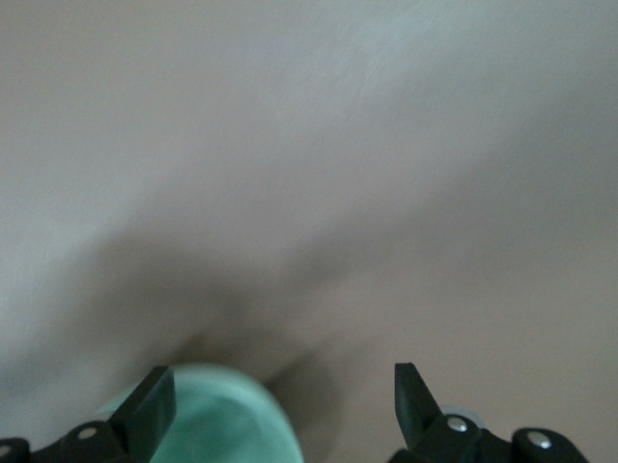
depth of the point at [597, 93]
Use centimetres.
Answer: 25
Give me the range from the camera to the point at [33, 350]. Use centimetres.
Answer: 24
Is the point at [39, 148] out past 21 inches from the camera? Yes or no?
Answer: No
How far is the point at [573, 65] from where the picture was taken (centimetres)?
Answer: 24
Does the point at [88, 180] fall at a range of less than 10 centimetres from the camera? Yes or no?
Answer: No
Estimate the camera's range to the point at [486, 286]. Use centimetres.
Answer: 26
